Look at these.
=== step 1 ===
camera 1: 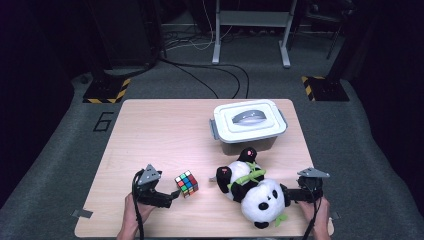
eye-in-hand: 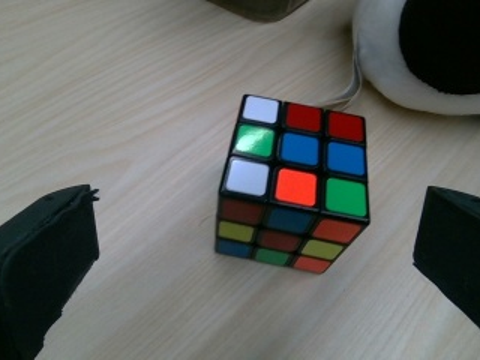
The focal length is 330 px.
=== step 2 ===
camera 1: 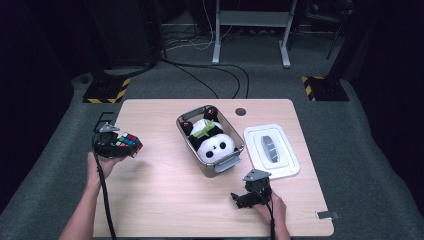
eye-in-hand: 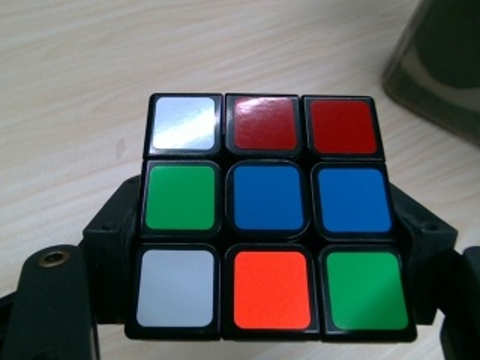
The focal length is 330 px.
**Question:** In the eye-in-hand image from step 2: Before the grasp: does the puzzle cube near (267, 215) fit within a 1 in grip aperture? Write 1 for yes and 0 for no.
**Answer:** 0

